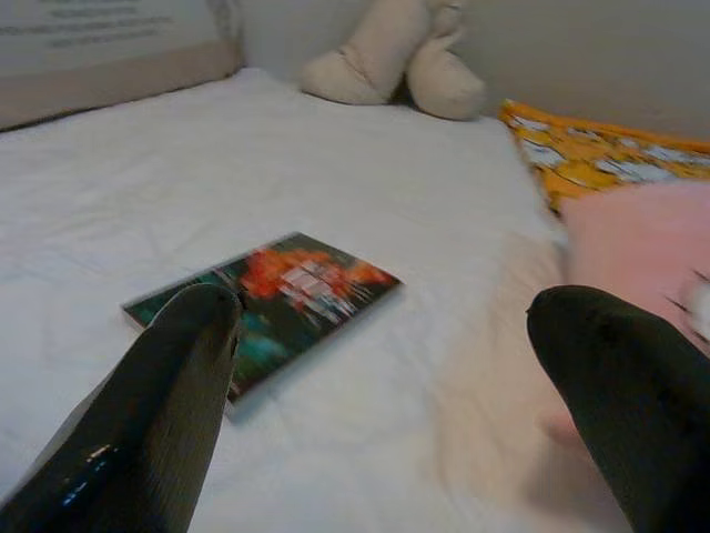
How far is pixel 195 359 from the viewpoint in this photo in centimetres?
7.4

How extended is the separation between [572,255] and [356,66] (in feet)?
2.767

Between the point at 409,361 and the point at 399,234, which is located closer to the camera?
the point at 409,361

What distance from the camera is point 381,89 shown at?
1107mm

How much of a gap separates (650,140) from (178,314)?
129.5 centimetres

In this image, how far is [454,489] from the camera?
27.4 cm

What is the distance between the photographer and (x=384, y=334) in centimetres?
37.9

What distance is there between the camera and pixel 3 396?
0.972 feet

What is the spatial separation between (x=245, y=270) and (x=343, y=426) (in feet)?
0.595

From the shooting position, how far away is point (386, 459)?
0.285 m

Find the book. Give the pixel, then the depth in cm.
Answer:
(267,305), 37.4 cm

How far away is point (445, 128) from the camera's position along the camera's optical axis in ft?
3.269

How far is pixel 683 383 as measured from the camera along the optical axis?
6.3 centimetres

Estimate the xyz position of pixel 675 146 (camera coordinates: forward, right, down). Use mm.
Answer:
(1083, 766, -286)

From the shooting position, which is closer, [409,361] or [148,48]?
[409,361]

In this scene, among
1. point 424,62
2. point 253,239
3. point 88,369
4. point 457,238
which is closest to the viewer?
point 88,369

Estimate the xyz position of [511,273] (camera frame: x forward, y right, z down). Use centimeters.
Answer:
(49.3, 16.9, 1.0)

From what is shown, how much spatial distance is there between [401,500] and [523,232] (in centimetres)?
41.8
